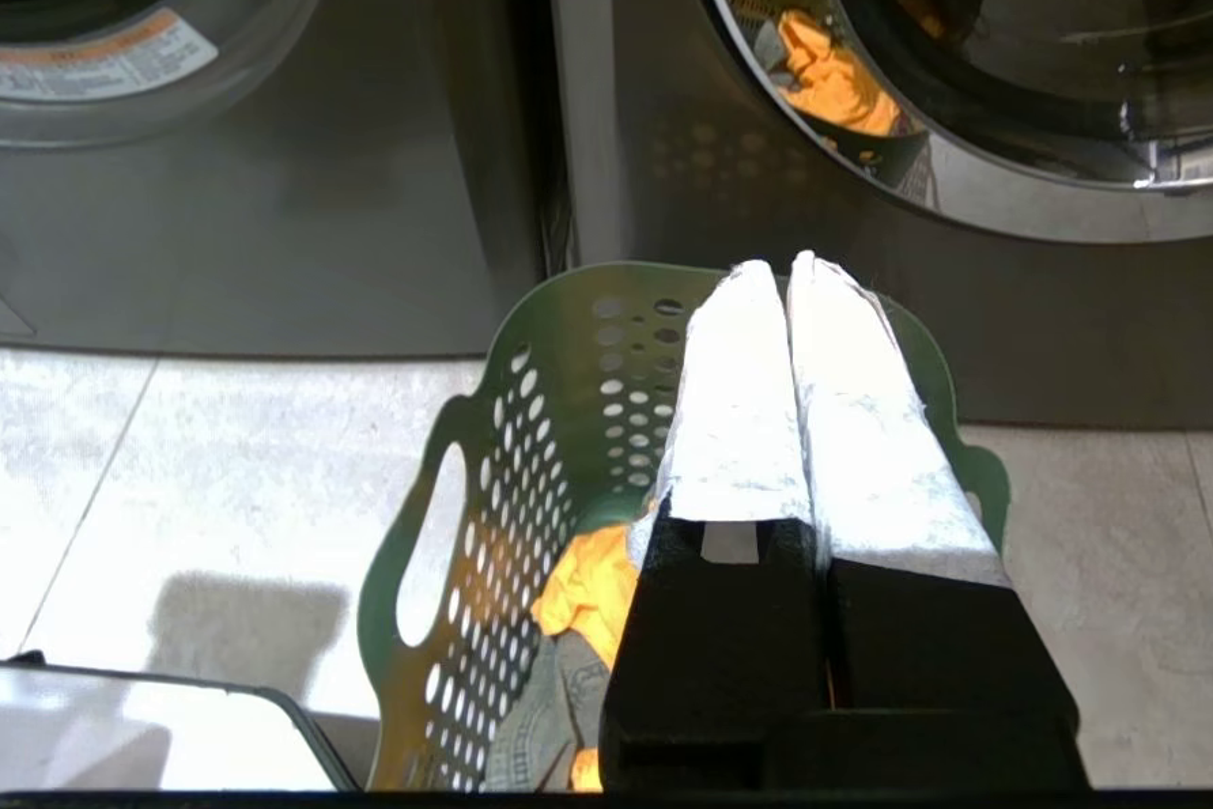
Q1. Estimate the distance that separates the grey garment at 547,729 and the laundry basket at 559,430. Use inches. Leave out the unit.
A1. 7.7

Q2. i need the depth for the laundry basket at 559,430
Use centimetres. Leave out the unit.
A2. 62.7

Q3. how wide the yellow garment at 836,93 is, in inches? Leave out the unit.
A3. 1.7

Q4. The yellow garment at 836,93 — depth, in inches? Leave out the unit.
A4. 20.0

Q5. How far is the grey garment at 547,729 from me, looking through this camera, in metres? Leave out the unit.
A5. 0.563

